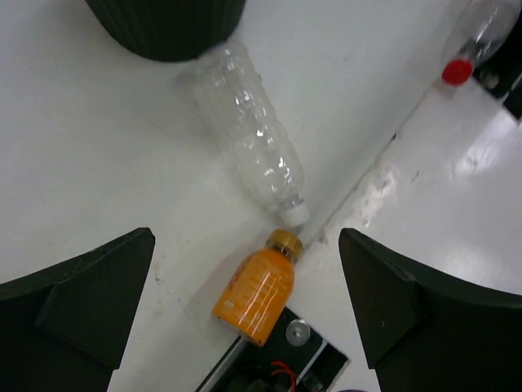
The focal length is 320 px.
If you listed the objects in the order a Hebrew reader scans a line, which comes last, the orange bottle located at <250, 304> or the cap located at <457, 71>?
The orange bottle
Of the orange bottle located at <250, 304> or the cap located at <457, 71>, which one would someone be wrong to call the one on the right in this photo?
The orange bottle
